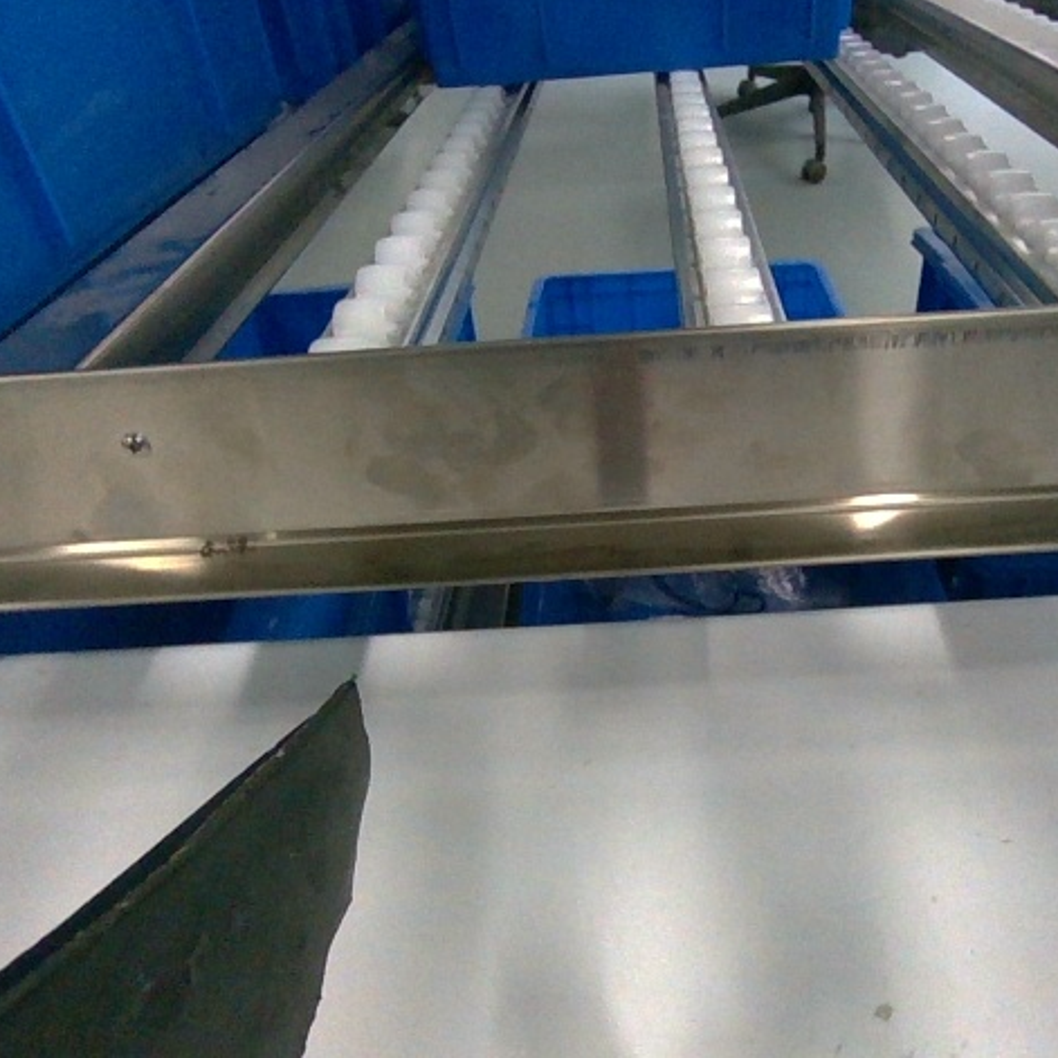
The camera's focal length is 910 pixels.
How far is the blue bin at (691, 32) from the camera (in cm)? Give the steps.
True span ~ 31.8 cm
Edges: (423, 32), (838, 32)
Span in the image = 838 - 423 = 415 px
Distance = focal length * true span / span in the image = 910 * 31.8 / 415 = 69.7 cm
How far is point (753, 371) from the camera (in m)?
0.272
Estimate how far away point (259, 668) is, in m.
0.410
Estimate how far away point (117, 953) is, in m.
0.066
